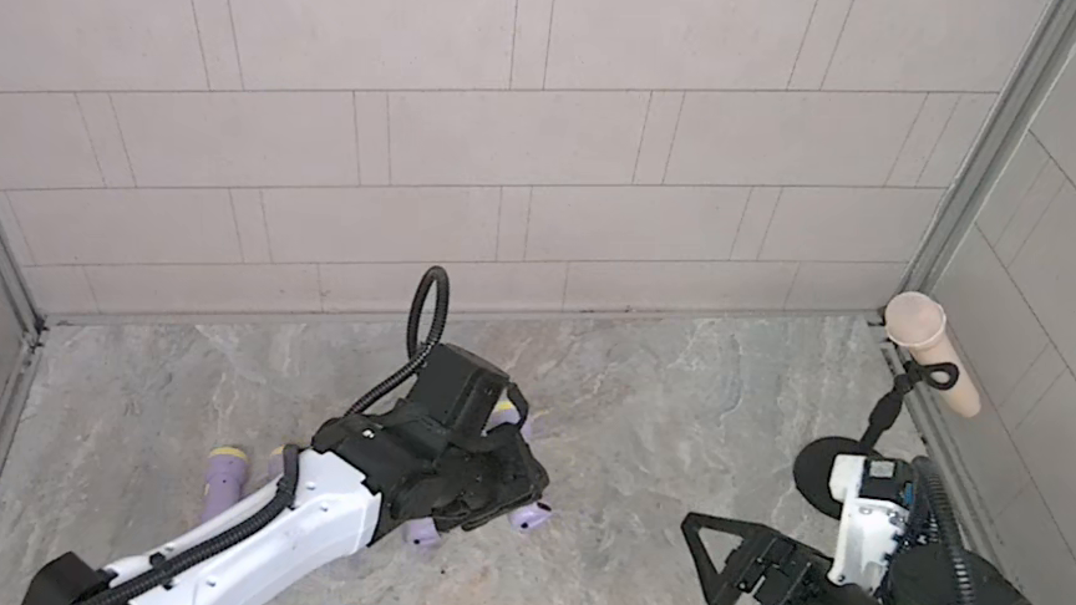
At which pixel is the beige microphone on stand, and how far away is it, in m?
(915, 320), 0.823 m
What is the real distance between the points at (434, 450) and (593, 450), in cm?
46.1
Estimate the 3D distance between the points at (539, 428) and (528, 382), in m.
0.081
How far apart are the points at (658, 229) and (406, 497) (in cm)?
67.2
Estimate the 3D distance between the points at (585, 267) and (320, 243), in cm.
34.5
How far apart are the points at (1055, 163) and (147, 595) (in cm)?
99.7
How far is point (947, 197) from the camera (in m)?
1.097
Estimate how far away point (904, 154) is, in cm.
106.3
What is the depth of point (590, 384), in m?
1.148
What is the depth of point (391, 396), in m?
1.129
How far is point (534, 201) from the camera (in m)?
1.122
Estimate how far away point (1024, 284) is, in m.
1.019
